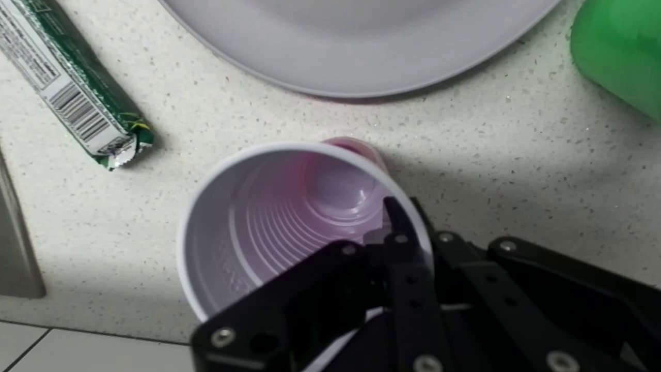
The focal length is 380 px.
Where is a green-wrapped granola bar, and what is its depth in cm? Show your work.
Location: (44, 47)
Opposite edges: (42, 98), (95, 57)
Size in the image = sqrt((95 - 42)^2 + (98 - 57)^2) = 67 px
True size: about 4.0 cm
Distance = focal length * true size / size in the image = 380 * 4.0 / 67 = 22.7 cm
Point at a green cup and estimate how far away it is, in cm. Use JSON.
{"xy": [616, 29], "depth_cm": 16.0}
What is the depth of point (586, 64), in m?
0.189
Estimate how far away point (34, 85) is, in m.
0.228
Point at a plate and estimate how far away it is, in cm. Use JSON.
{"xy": [331, 48], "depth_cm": 21.4}
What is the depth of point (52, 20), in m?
0.217
